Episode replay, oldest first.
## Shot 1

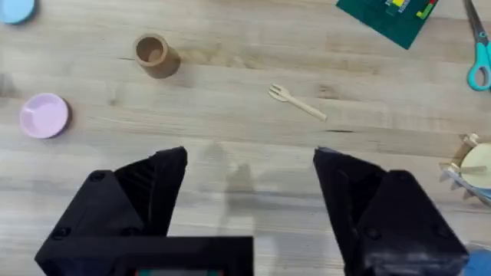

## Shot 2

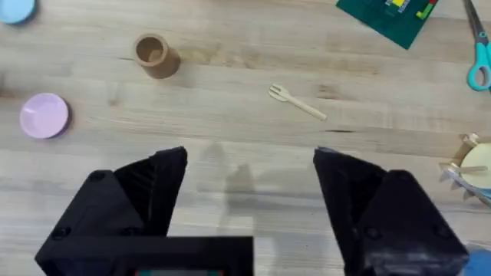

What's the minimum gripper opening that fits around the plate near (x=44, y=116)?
The plate near (x=44, y=116): about 8.2 centimeters.

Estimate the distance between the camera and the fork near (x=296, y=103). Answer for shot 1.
I'd say 50.0 centimeters.

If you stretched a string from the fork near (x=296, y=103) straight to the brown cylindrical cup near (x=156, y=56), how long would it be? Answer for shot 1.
That's roughly 25.8 centimeters.

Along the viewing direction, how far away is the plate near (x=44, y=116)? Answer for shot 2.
Looks like 48.2 centimeters.

